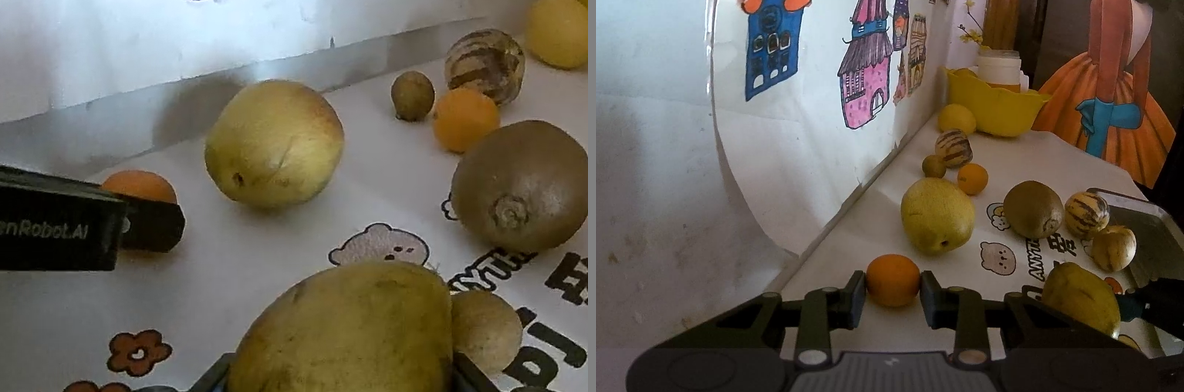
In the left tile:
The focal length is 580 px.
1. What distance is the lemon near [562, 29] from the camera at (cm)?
Approx. 39 centimetres.
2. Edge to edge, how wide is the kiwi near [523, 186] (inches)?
Approx. 2 inches.
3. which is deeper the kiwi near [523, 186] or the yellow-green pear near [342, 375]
The kiwi.
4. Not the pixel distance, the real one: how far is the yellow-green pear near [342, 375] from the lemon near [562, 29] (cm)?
Approx. 37 centimetres.
